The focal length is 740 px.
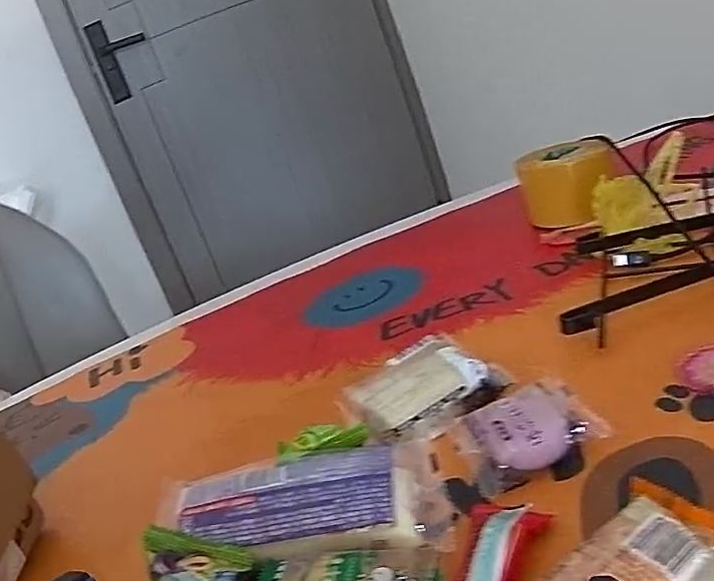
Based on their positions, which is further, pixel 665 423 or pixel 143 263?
pixel 143 263

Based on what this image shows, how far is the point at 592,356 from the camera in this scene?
0.389 m

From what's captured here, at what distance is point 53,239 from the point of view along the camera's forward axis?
102.5 centimetres

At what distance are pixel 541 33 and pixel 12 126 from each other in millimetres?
1353

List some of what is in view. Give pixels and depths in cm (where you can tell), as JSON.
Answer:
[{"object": "black wire stand", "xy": [694, 270]}, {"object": "tape roll", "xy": [564, 181], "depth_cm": 54.2}]

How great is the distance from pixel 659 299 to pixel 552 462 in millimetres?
159

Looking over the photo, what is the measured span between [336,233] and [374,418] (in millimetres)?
1808

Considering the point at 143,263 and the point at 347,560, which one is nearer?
the point at 347,560

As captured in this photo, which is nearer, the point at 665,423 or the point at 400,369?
the point at 665,423

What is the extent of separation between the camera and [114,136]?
1.901 metres

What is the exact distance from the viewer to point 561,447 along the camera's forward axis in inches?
12.26

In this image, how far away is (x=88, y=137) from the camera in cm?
188.3

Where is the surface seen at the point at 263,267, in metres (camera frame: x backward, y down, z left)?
(-2.124, -0.069, 0.265)

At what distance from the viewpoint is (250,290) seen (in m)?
0.659

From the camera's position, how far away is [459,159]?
2.002 metres

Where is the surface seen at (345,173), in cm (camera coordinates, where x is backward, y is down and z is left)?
(-211.0, -33.5, 3.1)

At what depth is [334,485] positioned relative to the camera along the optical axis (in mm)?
308

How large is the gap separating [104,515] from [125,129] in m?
1.676
